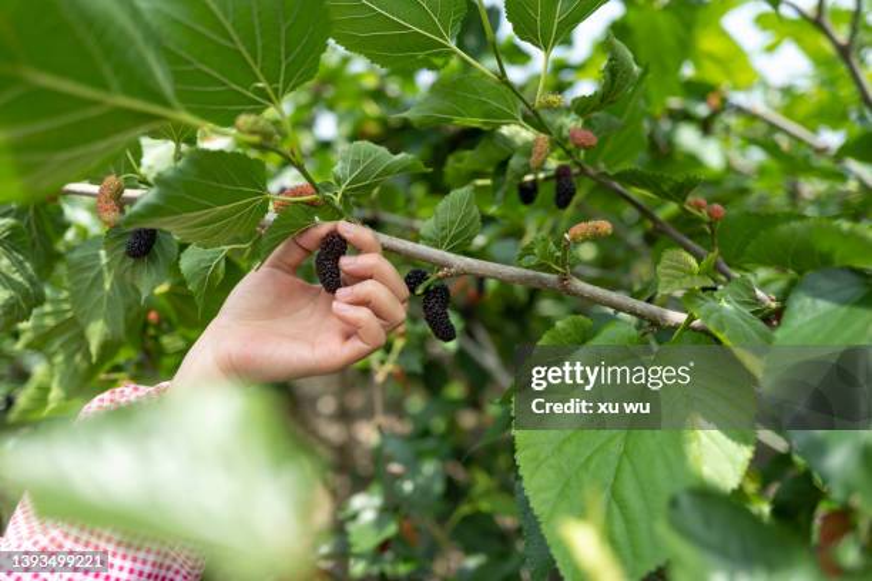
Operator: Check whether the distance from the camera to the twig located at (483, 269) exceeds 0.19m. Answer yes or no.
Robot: Yes
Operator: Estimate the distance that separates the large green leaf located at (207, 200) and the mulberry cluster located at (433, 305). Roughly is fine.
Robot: Around 0.13m
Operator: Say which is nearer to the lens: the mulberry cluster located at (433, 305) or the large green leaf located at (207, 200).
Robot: The large green leaf
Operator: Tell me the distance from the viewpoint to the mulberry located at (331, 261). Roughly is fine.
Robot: Around 0.46m
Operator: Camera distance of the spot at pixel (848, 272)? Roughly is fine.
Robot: Around 0.40m
